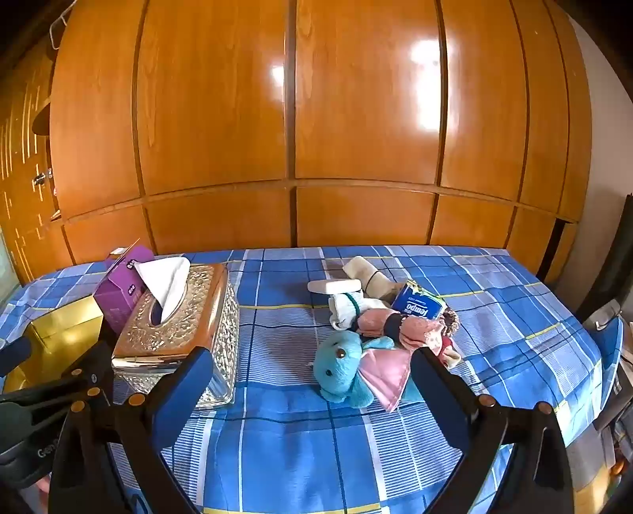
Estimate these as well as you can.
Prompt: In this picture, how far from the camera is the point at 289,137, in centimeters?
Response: 46.9cm

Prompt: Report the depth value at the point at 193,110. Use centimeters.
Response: 40.0cm

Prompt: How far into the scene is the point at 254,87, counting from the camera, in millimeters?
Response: 395mm

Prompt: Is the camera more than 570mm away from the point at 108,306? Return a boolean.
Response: False

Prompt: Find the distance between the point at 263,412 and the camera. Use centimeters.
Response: 23.1cm

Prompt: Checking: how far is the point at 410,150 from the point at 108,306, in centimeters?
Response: 66.7cm

